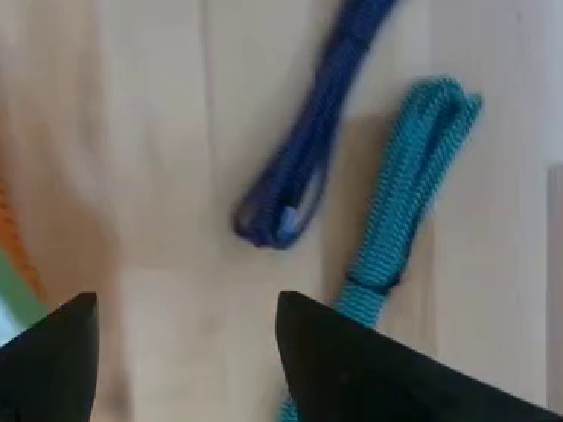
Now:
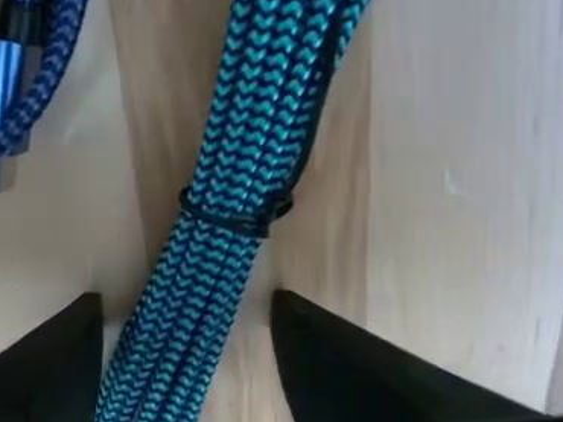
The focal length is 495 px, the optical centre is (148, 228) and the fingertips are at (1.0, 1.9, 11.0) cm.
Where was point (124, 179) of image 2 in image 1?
[318, 272]
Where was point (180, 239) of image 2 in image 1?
[346, 295]
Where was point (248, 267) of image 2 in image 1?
[378, 311]
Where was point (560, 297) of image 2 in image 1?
[542, 364]
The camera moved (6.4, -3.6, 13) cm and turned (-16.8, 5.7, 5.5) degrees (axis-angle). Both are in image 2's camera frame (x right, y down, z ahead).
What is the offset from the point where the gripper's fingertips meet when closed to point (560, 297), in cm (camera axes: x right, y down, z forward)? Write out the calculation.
In image 1: (542, 364)
Lens distortion: small
Without the rotation = (542, 364) rotated by (16.8, -5.7, -5.5) degrees = (463, 179)
Disparity in y = 179 − 297 = -118 px
Pixels from centre = 179 − 228 = -49 px
Depth = (focal length × move down − pixels from centre × move ahead) ÷ disparity = (495 × (-3.6) − (-49) × 13) ÷ (-118) = (-1782 − (-637)) ÷ (-118) = -1145 ÷ (-118) = 9.7 cm
Right of the camera ≈ 8.2 cm
Down from the camera ≈ 1.4 cm
Offset = (right, down, depth) − fingertips = (8.2, 1.4, 9.7) − (1.0, 1.9, 11.0) = (7.2, -0.5, -1.3) cm
Between the fingers? no
